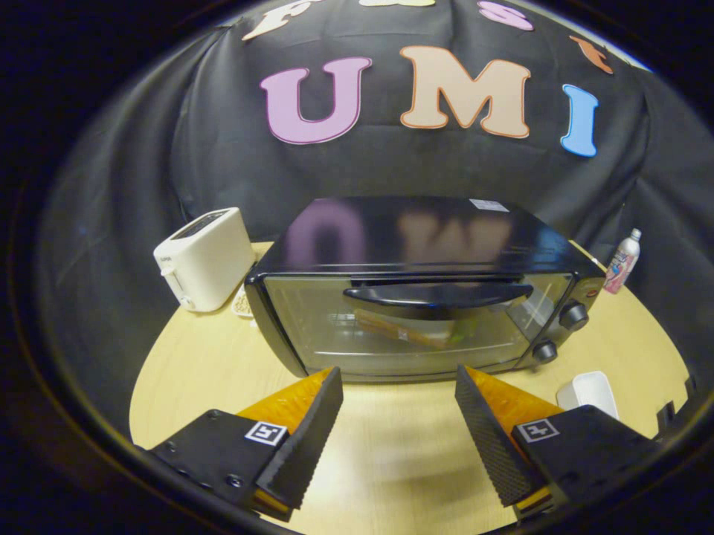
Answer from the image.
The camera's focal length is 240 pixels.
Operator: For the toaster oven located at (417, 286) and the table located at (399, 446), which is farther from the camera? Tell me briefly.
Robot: The table, by depth.
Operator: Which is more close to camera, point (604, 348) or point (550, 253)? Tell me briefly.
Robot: Pretty sure it's point (550, 253).
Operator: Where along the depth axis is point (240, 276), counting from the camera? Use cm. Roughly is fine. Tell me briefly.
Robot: Maybe 53 cm.
